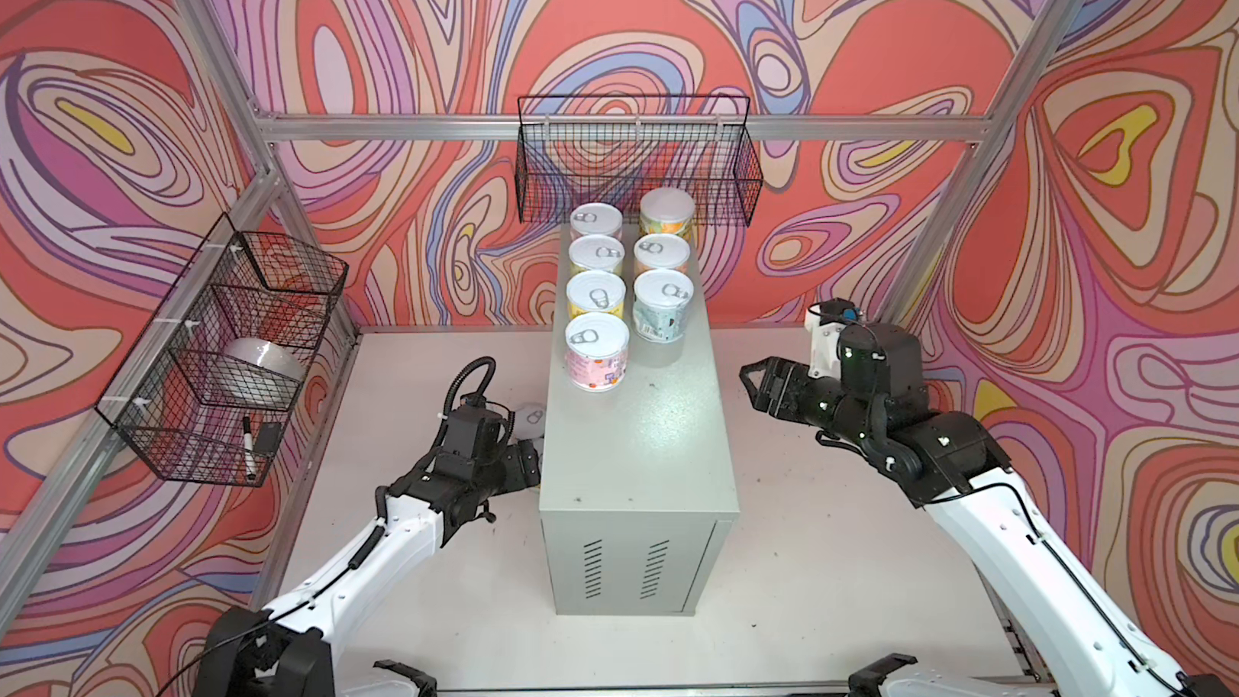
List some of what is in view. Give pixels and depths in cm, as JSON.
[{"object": "teal can", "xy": [663, 298], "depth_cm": 70.4}, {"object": "green labelled can", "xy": [592, 252], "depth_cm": 76.1}, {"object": "orange red labelled can", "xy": [655, 250], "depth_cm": 76.2}, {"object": "orange green lidded can", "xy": [670, 210], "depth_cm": 78.3}, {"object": "white grey can", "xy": [598, 343], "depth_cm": 65.3}, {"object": "yellow can", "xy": [587, 291], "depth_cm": 70.6}]
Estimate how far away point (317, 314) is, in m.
0.81
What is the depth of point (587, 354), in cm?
64.0
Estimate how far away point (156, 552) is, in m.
0.71
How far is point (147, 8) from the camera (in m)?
0.72
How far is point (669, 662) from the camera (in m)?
0.82
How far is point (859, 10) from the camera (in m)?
0.83
